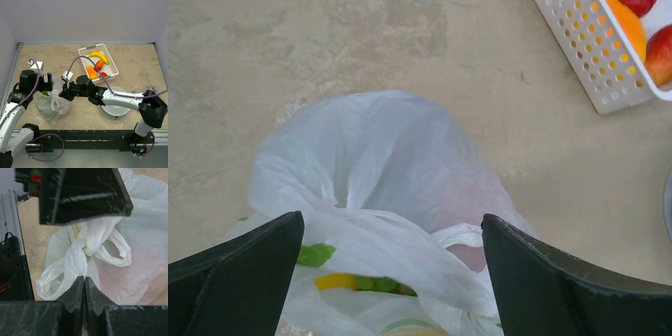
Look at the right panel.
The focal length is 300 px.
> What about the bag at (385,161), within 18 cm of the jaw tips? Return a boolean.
true
